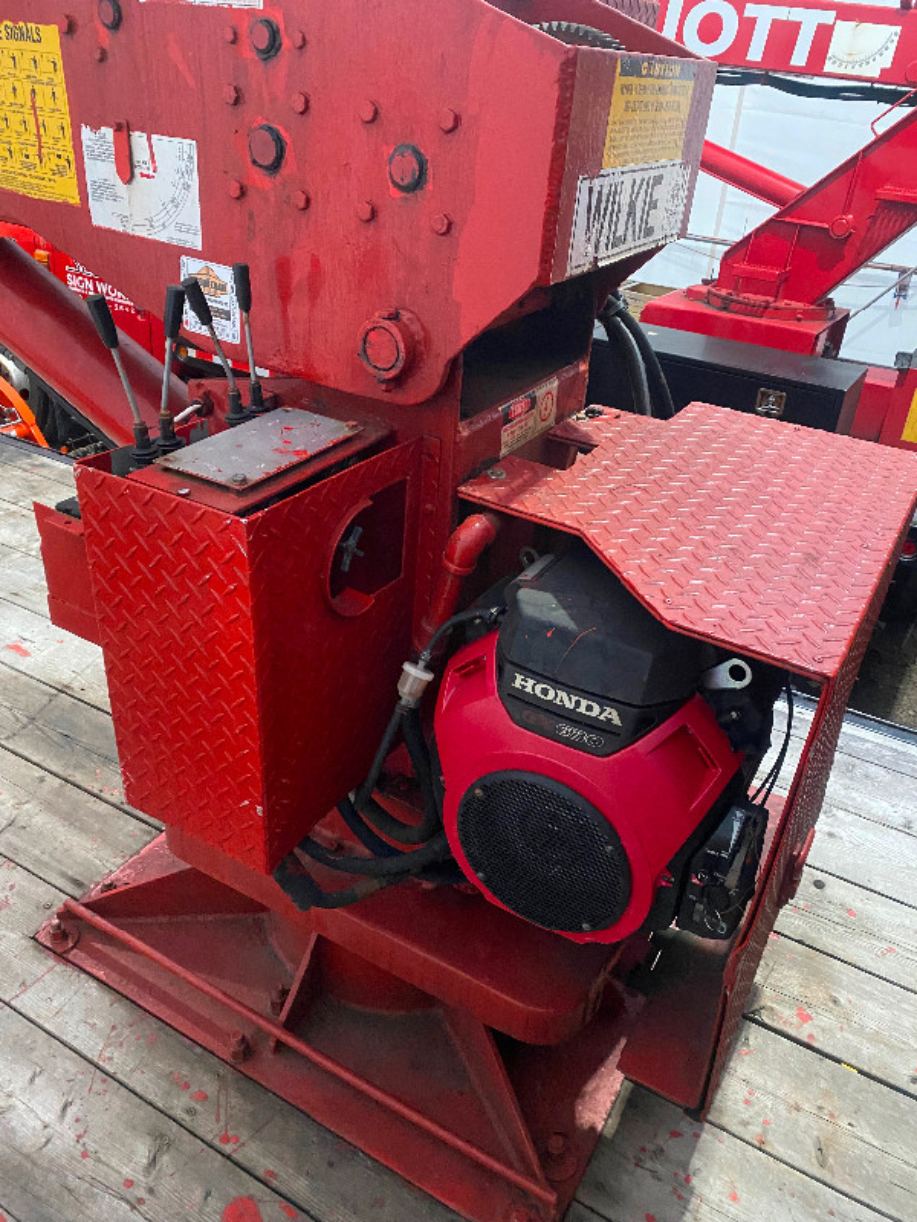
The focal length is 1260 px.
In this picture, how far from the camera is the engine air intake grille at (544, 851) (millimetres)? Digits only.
1524
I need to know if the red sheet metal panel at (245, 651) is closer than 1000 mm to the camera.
No.
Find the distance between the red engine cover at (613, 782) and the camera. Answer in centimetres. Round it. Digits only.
144
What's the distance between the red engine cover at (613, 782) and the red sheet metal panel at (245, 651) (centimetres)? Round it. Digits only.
46
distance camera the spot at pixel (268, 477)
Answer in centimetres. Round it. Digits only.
148
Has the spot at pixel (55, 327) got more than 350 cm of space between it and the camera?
No.
